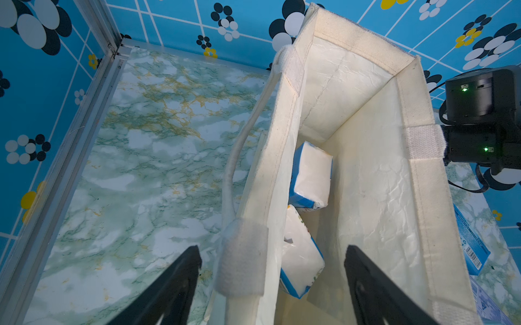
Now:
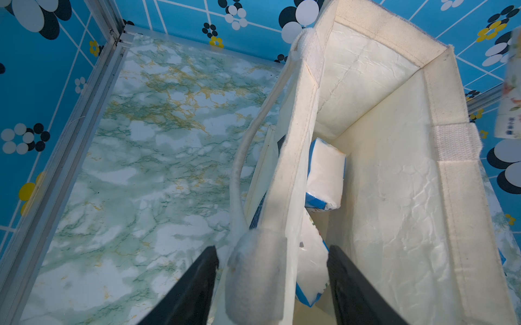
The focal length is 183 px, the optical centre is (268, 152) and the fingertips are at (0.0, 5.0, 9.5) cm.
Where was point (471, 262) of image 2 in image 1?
[437, 248]
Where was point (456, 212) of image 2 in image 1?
[425, 204]
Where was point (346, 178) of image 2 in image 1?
[333, 179]
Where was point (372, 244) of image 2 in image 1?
[354, 238]
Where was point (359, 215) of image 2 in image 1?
[343, 212]
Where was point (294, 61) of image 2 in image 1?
[276, 73]
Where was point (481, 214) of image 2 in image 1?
[446, 205]
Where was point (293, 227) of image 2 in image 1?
[276, 220]
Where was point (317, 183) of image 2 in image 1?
[305, 183]
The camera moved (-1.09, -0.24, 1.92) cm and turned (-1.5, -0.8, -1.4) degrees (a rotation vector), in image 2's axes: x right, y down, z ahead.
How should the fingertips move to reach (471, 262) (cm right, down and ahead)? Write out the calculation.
In image 1: (437, 248)
Lens distortion: small
Without the rotation = (437, 248) rotated by (1.5, 0.8, 1.4) degrees = (437, 247)
Shift in x = 437 − 471 = -34 px
Pixels from centre = 437 − 268 = 169 px
Depth = (focal length × move right − pixels from centre × move ahead) ÷ shift = (183 × (-1.09) − 169 × 1.92) ÷ (-34) = (-199.47 − 324.48) ÷ (-34) = -523.95 ÷ (-34) = 15.4 cm
Right of the camera ≈ 17.1 cm
Down from the camera ≈ 8.8 cm
Offset = (right, down, depth) − fingertips = (17.1, 8.8, 15.4) − (0.0, 5.0, 9.5) = (17.1, 3.8, 5.9) cm
Would closing now pinch that exact spot? no
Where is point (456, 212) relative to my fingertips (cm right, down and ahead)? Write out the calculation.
In image 1: (425, 204)
Lens distortion: small
Without the rotation = (425, 204) rotated by (1.5, 0.8, 1.4) degrees = (427, 203)
Shift in x = 427 − 456 = -29 px
Pixels from centre = 427 − 268 = 159 px
Depth = (focal length × move right − pixels from centre × move ahead) ÷ shift = (183 × (-1.09) − 159 × 1.92) ÷ (-29) = (-199.47 − 305.28) ÷ (-29) = -504.75 ÷ (-29) = 17.4 cm
Right of the camera ≈ 17.9 cm
Down from the camera ≈ 5.4 cm
Offset = (right, down, depth) − fingertips = (17.9, 5.4, 17.4) − (0.0, 5.0, 9.5) = (17.9, 0.4, 7.9) cm
Would closing now pinch that exact spot? no
